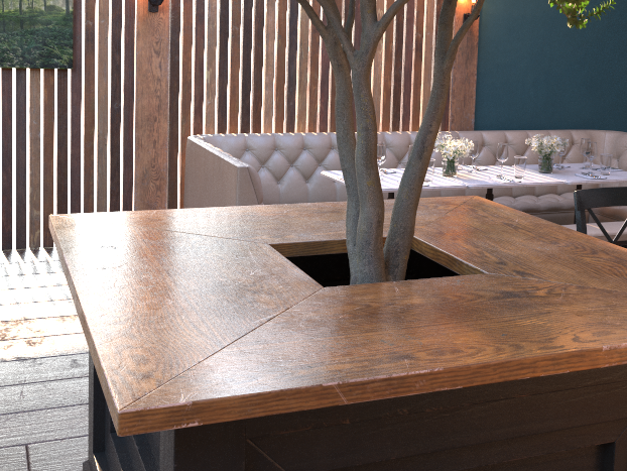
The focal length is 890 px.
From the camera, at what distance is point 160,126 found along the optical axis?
22.9 feet

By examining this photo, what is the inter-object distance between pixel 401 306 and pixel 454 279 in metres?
0.31

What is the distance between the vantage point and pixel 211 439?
1.90m

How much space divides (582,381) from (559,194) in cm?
608

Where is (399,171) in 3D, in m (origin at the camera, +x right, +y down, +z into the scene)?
(0.64, -0.47, 6.62)

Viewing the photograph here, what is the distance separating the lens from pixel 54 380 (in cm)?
445

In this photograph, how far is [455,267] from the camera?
2828 millimetres

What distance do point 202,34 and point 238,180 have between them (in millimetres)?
1952

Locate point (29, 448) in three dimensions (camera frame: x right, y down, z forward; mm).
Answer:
(-1120, 831, 3770)

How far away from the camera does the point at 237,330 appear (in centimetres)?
212

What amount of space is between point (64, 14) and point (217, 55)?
3.98 ft

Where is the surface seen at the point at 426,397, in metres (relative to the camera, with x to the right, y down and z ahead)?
(0.26, 0.36, 2.06)

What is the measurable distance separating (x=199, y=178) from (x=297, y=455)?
453cm

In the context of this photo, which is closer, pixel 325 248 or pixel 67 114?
pixel 325 248

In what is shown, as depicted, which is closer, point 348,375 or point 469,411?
point 348,375

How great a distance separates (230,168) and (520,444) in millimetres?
3607

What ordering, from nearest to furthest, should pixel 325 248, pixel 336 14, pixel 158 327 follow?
pixel 158 327, pixel 336 14, pixel 325 248

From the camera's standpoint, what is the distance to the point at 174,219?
10.7 feet

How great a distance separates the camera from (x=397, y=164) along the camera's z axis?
749 cm

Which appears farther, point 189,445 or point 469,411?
point 469,411

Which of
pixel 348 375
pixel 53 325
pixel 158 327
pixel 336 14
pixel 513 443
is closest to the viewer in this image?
pixel 348 375

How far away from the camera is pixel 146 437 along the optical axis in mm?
2936

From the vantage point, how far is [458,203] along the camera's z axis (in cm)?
371
